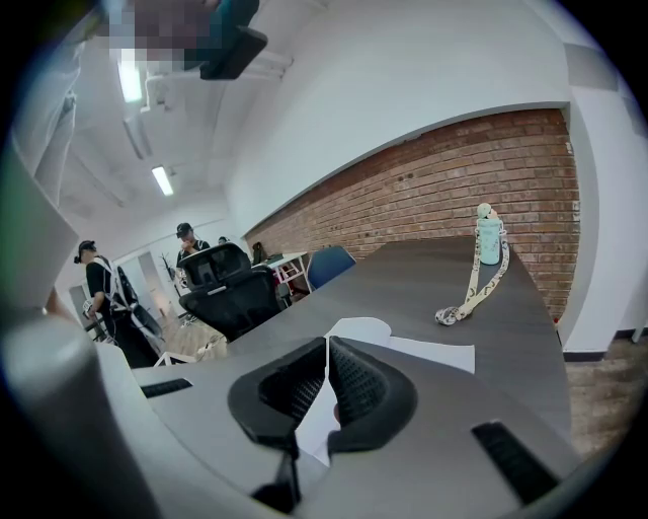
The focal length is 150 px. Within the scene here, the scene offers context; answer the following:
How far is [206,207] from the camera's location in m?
4.369

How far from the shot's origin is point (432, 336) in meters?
0.328

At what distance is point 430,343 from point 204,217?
6287 millimetres

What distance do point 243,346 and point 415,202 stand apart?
1492 mm

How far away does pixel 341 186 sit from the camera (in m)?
1.583

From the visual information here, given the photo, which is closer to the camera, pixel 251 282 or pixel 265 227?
pixel 251 282

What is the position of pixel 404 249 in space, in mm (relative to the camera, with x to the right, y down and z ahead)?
(594, -87, 1057)

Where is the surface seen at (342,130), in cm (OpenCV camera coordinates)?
(16.5, -121.0, 114.2)

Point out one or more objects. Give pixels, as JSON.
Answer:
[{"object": "teal bottle", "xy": [491, 238]}, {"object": "patterned lanyard", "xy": [472, 288]}]

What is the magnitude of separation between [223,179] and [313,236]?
14.968ft

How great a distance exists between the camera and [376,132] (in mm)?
968

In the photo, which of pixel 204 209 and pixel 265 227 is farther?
pixel 204 209

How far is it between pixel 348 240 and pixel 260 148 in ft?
7.273

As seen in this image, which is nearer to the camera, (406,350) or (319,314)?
(406,350)

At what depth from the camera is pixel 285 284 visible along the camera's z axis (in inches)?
61.44

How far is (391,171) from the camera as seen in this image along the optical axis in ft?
3.780

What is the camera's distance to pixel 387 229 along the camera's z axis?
1.402 metres

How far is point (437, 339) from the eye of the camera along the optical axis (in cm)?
31.2
